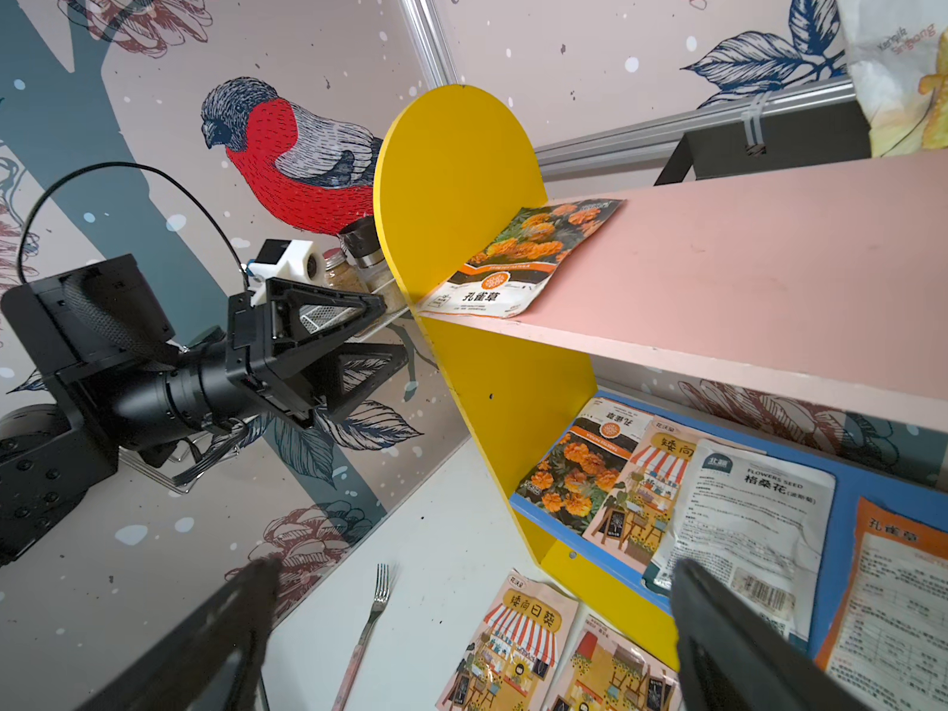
Could you estimate how far the blue board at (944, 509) is from the fingertips of the gripper?
44.7 cm

